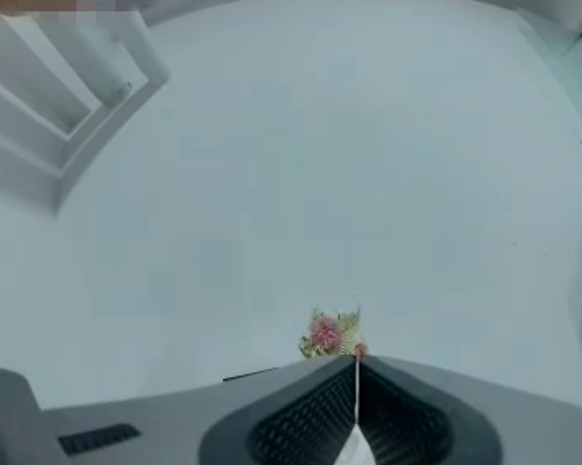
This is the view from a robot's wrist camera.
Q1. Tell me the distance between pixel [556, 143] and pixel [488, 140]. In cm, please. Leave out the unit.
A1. 41.4

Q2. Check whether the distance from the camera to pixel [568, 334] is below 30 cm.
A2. No

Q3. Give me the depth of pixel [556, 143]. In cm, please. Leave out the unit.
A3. 61.5

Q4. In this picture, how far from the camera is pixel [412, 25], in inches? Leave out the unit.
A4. 33.1

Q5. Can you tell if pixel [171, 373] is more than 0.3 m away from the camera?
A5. Yes

